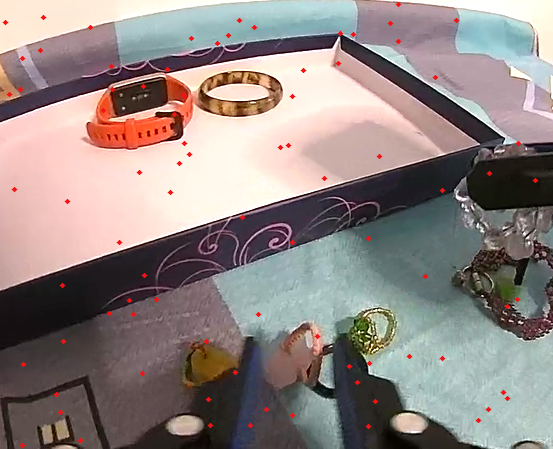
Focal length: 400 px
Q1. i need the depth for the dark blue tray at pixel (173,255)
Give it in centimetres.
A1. 15.0 centimeters

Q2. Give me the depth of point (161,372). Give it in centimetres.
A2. 13.7 centimeters

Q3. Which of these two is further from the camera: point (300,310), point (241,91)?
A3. point (241,91)

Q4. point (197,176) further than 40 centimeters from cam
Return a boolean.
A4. false

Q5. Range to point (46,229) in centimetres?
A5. 18.3 centimeters

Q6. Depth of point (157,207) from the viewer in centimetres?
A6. 19.9 centimeters

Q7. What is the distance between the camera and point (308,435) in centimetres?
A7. 12.2 centimeters

